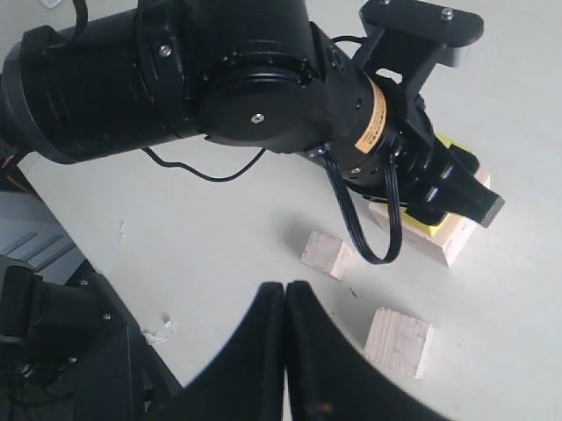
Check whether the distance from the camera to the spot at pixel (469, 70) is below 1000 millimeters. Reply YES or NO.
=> YES
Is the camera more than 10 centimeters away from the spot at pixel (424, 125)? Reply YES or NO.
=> YES
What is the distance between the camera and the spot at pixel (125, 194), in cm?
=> 70.3 centimeters
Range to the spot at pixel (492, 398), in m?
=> 0.396 meters
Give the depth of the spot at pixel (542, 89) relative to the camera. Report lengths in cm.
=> 48.4 centimeters
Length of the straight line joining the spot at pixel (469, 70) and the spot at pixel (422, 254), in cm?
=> 23.6 centimeters
